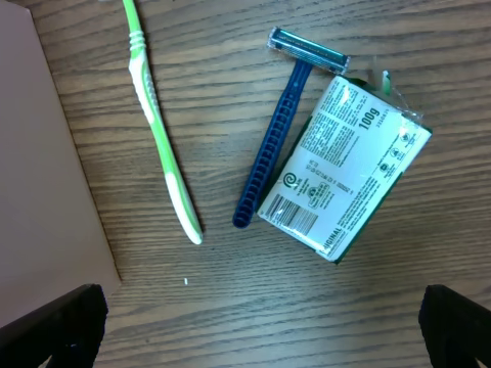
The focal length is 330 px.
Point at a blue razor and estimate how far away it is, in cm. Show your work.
Location: (312, 54)
Endpoints: (236, 226), (312, 42)
Size in pixels = sqrt((312 - 236)^2 + (226 - 42)^2) = 199 px
Real size: about 11.4 cm
Depth = focal length * real size / size in pixels = 330 * 11.4 / 199 = 18.9 cm
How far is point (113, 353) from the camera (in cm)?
24.8
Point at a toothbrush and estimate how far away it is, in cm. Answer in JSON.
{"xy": [139, 64], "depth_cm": 18.9}
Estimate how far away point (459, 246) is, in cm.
20.1
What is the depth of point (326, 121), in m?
0.166
